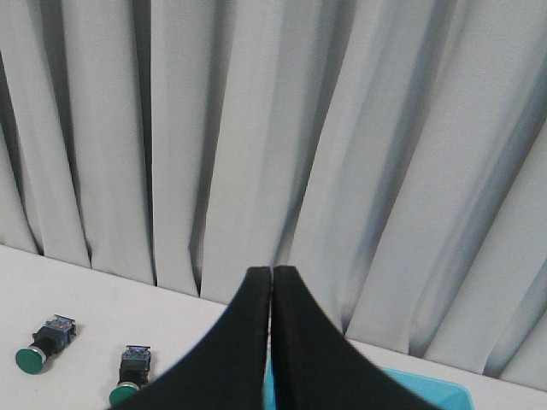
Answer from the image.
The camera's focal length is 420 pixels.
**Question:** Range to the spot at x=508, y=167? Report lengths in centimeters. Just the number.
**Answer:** 50.4

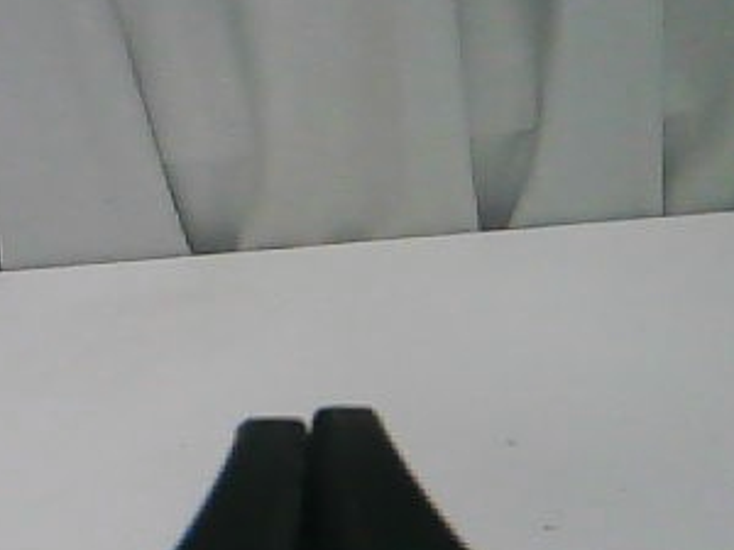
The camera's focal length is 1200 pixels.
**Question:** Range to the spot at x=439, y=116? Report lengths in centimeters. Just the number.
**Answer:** 64.9

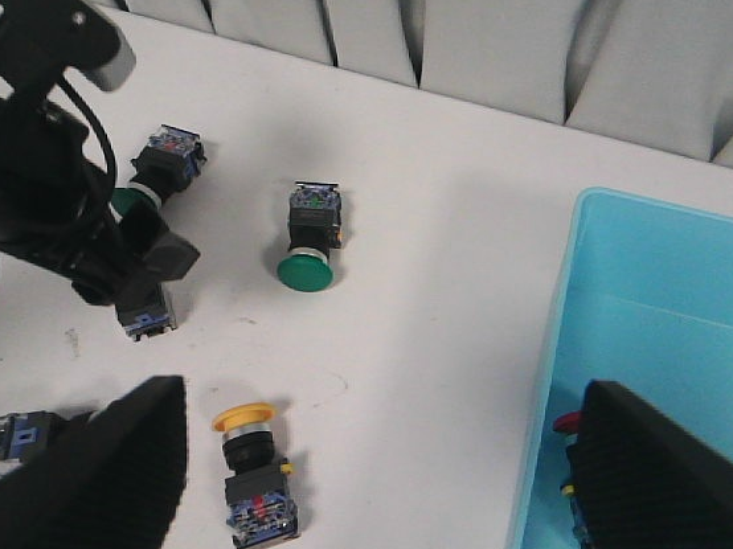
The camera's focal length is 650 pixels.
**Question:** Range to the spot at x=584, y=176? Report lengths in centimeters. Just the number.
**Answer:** 50.8

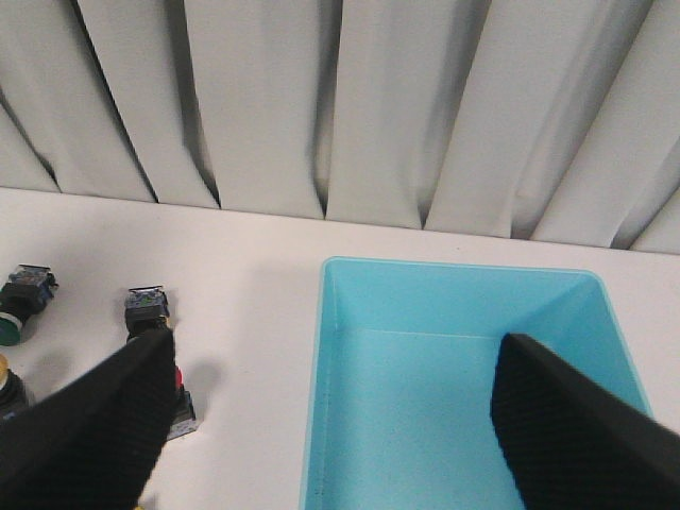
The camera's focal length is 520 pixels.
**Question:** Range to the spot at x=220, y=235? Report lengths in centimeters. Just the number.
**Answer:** 59.9

